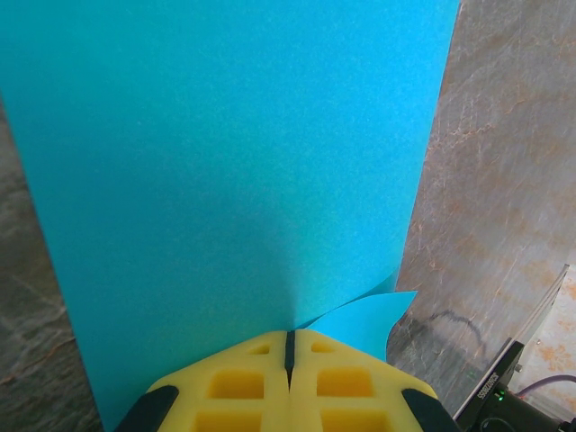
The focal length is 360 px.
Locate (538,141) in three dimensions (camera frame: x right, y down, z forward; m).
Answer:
(0.140, -0.041, 0.192)

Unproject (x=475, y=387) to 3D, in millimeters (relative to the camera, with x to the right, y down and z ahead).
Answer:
(195, 173, 356)

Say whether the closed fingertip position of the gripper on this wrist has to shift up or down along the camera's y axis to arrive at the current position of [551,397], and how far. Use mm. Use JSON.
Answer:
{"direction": "down", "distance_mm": 295}

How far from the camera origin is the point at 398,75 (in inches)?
3.32

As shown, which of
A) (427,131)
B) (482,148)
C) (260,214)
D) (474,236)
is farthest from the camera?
(474,236)

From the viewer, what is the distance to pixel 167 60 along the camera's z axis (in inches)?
1.95

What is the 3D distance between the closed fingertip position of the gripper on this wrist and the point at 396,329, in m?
0.07

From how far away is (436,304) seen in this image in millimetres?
172

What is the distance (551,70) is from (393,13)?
137 millimetres

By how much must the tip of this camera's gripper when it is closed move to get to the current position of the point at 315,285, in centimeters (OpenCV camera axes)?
(0.7, -1.6, 0.0)

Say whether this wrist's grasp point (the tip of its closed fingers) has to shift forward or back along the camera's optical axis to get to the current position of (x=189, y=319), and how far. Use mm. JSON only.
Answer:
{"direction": "back", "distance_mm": 24}

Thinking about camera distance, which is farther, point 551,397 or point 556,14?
point 551,397

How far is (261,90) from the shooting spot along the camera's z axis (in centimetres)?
6.1

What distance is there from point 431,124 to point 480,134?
0.04 meters

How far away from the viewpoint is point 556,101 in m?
0.19

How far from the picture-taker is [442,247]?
0.490 feet

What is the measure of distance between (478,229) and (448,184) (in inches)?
2.36

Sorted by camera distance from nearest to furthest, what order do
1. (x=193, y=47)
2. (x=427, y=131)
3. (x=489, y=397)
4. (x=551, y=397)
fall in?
(x=193, y=47)
(x=427, y=131)
(x=489, y=397)
(x=551, y=397)

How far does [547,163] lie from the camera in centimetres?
22.5

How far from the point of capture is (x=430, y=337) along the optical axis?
0.18 metres

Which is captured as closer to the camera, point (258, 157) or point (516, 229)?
point (258, 157)

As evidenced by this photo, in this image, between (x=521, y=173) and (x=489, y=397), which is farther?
(x=489, y=397)

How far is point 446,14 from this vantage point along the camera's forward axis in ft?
0.29

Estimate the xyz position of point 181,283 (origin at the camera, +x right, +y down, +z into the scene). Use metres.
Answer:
(-0.019, 0.012, 0.065)

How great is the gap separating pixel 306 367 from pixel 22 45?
6.7 centimetres

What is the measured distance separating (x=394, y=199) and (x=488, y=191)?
8.7 cm
